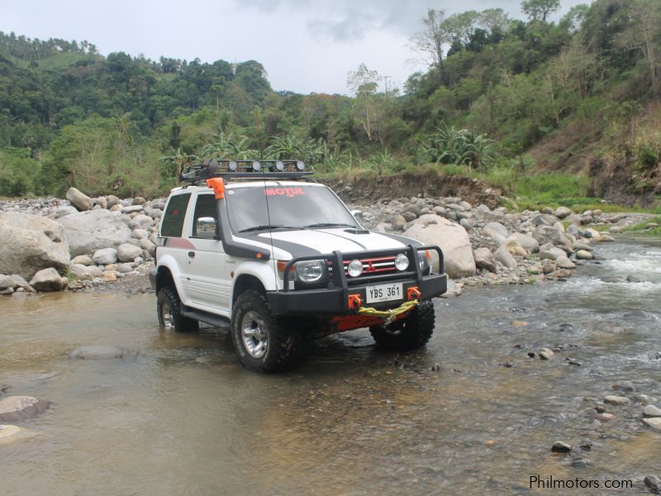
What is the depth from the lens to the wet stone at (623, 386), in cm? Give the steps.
Opposite edges: (611, 386), (635, 386)
Real span across the view ≈ 21.9 cm
Span in pixels = 635 - 611 = 24 px
Focal length ≈ 590 px
Distance from the camera = focal length × real span / span in pixels = 590 × 21.9 / 24 = 538.4 cm
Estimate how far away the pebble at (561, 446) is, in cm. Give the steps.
Opposite edges: (551, 446), (572, 449)
Real span across the view ≈ 15.0 cm
Span in pixels = √((572 - 551)² + (449 - 446)²) = 21 px
Distance from the camera = focal length × real span / span in pixels = 590 × 15.0 / 21 = 421.4 cm
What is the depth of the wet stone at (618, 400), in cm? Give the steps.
Opposite edges: (603, 398), (630, 401)
Real span across the view ≈ 22.7 cm
Span in pixels = √((630 - 603)² + (401 - 398)²) = 27 px
Distance from the camera = focal length × real span / span in pixels = 590 × 22.7 / 27 = 496.0 cm
